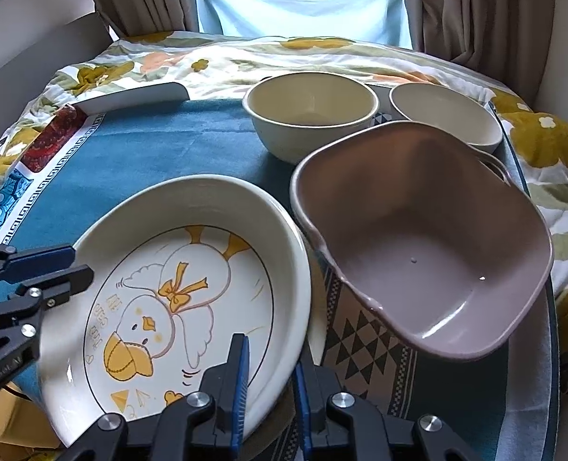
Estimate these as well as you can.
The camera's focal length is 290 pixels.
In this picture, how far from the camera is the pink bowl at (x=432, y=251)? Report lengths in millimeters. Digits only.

193

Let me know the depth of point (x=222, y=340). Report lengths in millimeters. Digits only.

122

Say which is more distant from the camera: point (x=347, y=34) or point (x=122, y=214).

point (x=347, y=34)

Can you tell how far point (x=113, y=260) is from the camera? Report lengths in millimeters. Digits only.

160

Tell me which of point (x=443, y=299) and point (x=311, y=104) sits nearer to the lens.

point (x=443, y=299)

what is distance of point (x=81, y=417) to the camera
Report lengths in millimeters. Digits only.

97

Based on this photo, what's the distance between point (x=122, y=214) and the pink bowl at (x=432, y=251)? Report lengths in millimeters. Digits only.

212

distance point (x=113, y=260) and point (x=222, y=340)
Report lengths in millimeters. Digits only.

94

